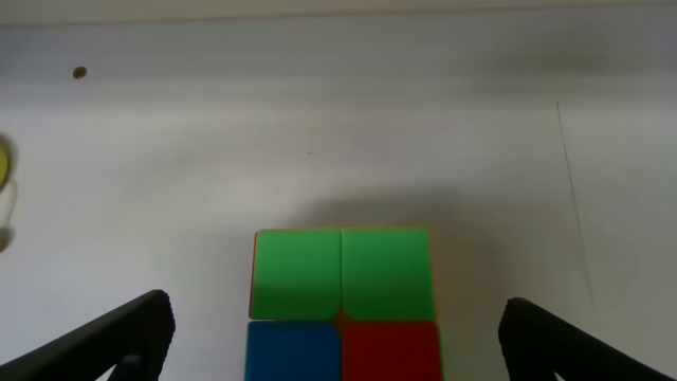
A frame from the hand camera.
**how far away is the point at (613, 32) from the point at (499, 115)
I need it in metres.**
0.084 m.

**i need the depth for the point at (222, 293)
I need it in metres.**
0.158 m.

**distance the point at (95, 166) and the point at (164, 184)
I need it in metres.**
0.041 m.

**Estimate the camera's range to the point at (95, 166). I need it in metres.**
0.183 m.

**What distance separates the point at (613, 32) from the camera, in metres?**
0.191 m.

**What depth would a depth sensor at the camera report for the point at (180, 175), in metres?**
0.179 m.

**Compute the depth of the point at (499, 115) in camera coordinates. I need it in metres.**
0.181 m.

